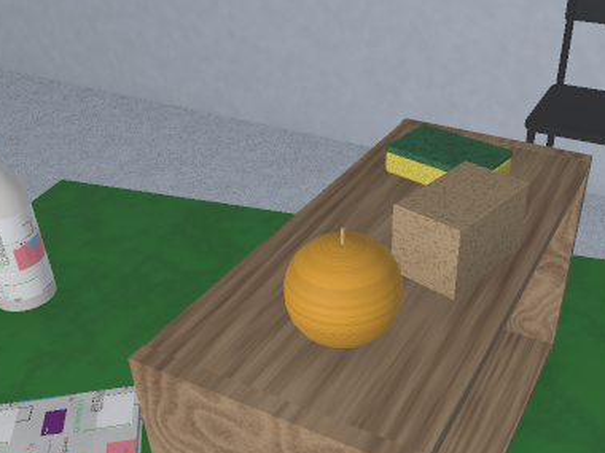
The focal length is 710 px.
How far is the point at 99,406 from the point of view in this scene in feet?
2.276

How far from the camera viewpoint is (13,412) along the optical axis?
2.276 feet

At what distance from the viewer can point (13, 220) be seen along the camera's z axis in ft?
2.662

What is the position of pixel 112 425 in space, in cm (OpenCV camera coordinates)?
(-17.7, 18.6, 67.1)

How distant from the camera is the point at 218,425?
1.366 ft

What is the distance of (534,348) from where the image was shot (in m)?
0.737

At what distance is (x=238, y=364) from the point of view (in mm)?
421

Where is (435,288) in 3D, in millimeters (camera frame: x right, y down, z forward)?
(90, 42, 470)

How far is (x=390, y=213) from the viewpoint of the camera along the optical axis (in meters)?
0.563

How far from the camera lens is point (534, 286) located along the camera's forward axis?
0.720 meters
